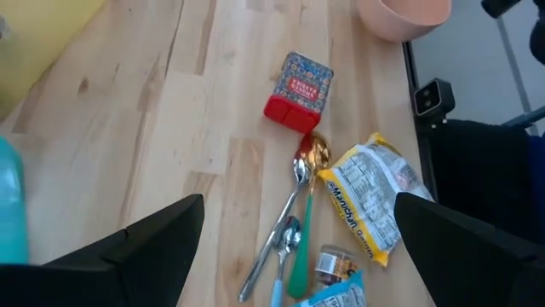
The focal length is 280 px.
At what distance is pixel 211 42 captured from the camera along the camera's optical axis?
0.377m

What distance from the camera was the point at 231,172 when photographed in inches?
12.65

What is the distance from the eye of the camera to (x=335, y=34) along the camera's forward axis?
443 mm

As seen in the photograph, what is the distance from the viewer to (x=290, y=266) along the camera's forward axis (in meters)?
0.298

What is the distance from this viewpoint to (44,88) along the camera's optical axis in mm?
300

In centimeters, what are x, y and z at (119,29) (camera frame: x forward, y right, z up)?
(34.8, -19.8, 16.1)

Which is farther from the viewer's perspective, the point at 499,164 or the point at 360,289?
the point at 499,164

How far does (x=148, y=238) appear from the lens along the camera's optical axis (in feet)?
0.228

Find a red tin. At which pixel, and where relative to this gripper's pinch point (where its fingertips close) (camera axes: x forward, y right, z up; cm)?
[298, 85], offset (22.6, 1.9, 10.5)

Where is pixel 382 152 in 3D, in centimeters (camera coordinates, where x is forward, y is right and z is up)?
(34.0, 13.3, 0.5)

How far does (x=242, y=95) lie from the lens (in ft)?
1.182

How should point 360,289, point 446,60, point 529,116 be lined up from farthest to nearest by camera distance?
point 446,60 > point 529,116 > point 360,289

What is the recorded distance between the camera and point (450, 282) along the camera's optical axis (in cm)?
7.8

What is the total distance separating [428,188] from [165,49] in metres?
0.401

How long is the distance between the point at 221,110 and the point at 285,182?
0.394 ft

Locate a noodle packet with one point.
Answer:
(375, 200)

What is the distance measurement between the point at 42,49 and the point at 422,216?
0.412 meters

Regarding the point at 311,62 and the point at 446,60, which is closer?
the point at 311,62

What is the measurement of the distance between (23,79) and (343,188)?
1.217 feet
